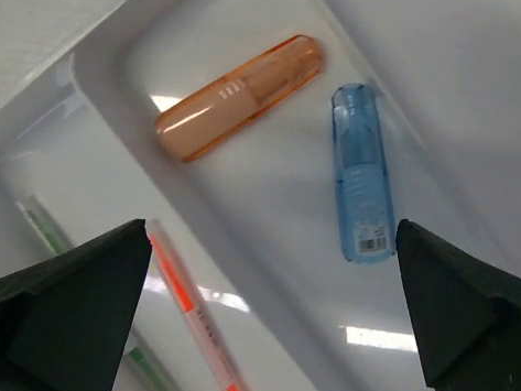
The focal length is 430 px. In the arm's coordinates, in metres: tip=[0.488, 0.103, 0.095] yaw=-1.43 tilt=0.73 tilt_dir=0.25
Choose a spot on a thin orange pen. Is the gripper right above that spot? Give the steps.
Thin orange pen: pixel (203, 333)
Where the gripper would land: (291, 193)
Offset right in the picture ≈ -0.048 m
Offset up in the picture ≈ -0.080 m
Picture right, in the arm's axes = (cos(yaw), sin(yaw)) = (cos(-1.43), sin(-1.43)) = (0.140, -0.990)
Picture up, in the arm's axes = (-sin(yaw), cos(yaw)) = (0.990, 0.140)
Move = offset right · picture right + offset up · picture up = -0.048 · (0.140, -0.990) + (-0.080) · (0.990, 0.140) = (-0.086, 0.036) m
Target = tip + move = (0.488, 0.103) + (-0.086, 0.036) = (0.402, 0.139) m
Length of the move = √((-0.086)² + 0.036²) = 0.093 m
Lined up (within 0.02 m)? 0.093 ≥ 0.02, so no
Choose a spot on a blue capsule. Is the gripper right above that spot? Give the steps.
Blue capsule: pixel (361, 173)
Where the gripper would land: (291, 193)
Offset right in the picture ≈ 0.035 m
Offset up in the picture ≈ 0.011 m
Picture right, in the arm's axes = (cos(yaw), sin(yaw)) = (cos(-1.43), sin(-1.43)) = (0.140, -0.990)
Picture up, in the arm's axes = (-sin(yaw), cos(yaw)) = (0.990, 0.140)
Move = offset right · picture right + offset up · picture up = 0.035 · (0.140, -0.990) + 0.011 · (0.990, 0.140) = (0.016, -0.033) m
Target = tip + move = (0.488, 0.103) + (0.016, -0.033) = (0.504, 0.070) m
Length of the move = √(0.016² + (-0.033)²) = 0.037 m
Lined up (within 0.02 m)? 0.037 ≥ 0.02, so no
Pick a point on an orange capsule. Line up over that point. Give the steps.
Orange capsule: pixel (240, 97)
Where the gripper would land: (291, 193)
Offset right in the picture ≈ -0.023 m
Offset up in the picture ≈ 0.047 m
Picture right, in the arm's axes = (cos(yaw), sin(yaw)) = (cos(-1.43), sin(-1.43)) = (0.140, -0.990)
Picture up, in the arm's axes = (-sin(yaw), cos(yaw)) = (0.990, 0.140)
Move = offset right · picture right + offset up · picture up = -0.023 · (0.140, -0.990) + 0.047 · (0.990, 0.140) = (0.043, 0.029) m
Target = tip + move = (0.488, 0.103) + (0.043, 0.029) = (0.531, 0.132) m
Length of the move = √(0.043² + 0.029²) = 0.052 m
Lined up already (within 0.02 m)? 0.052 ≥ 0.02, so no
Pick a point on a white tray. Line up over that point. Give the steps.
White tray: pixel (93, 79)
Where the gripper would land: (291, 193)
Offset right in the picture ≈ -0.089 m
Offset up in the picture ≈ 0.055 m
Picture right, in the arm's axes = (cos(yaw), sin(yaw)) = (cos(-1.43), sin(-1.43)) = (0.140, -0.990)
Picture up, in the arm's axes = (-sin(yaw), cos(yaw)) = (0.990, 0.140)
Move = offset right · picture right + offset up · picture up = -0.089 · (0.140, -0.990) + 0.055 · (0.990, 0.140) = (0.042, 0.096) m
Target = tip + move = (0.488, 0.103) + (0.042, 0.096) = (0.530, 0.199) m
Length of the move = √(0.042² + 0.096²) = 0.105 m
Lined up already (within 0.02 m)? 0.105 ≥ 0.02, so no
